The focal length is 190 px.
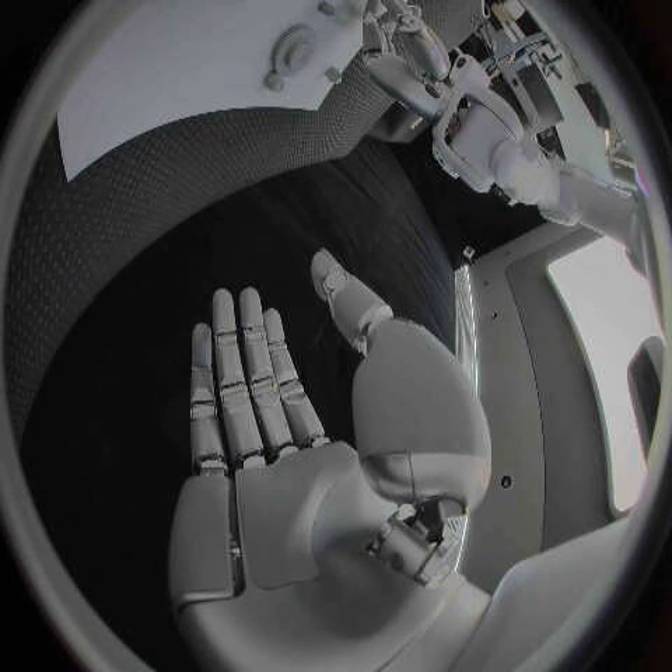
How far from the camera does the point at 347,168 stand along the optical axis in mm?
1287

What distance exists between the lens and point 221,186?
25.6 centimetres

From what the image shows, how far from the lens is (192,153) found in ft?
0.501

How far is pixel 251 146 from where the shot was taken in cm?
23.4

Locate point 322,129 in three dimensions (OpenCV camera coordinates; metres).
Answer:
(-0.019, -0.396, 0.353)

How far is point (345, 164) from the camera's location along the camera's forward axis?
1272 mm

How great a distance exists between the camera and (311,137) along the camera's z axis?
353mm

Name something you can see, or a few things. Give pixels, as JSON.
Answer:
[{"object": "board", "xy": [168, 84]}]

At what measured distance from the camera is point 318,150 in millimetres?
434

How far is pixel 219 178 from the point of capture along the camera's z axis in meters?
0.233

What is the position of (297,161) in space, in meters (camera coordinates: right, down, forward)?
(-0.084, -0.355, 0.403)

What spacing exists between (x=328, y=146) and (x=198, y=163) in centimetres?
42.4
